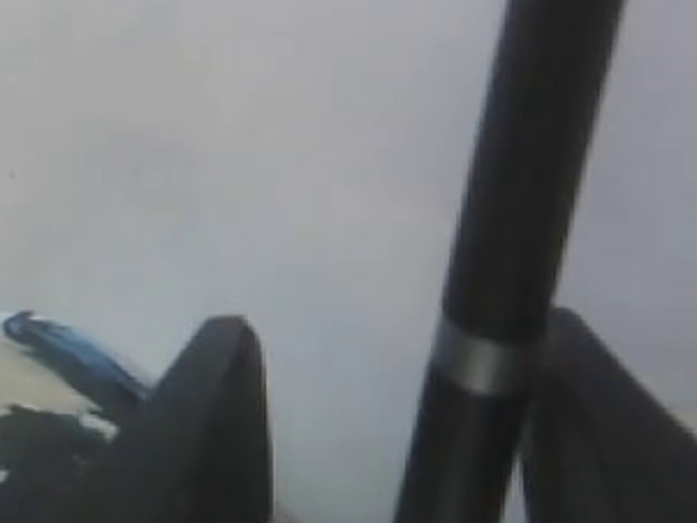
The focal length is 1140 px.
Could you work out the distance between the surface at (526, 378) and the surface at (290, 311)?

0.063 metres

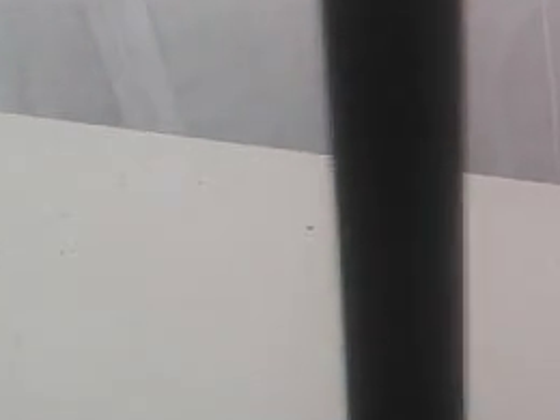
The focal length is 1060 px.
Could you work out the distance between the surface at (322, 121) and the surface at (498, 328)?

0.334 metres

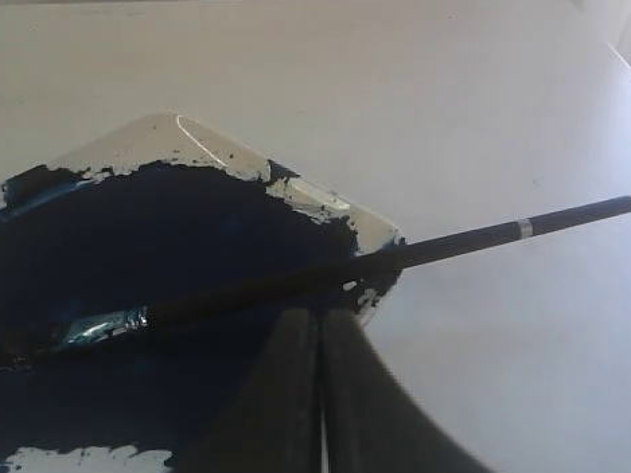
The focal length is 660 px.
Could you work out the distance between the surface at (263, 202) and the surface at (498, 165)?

0.159 metres

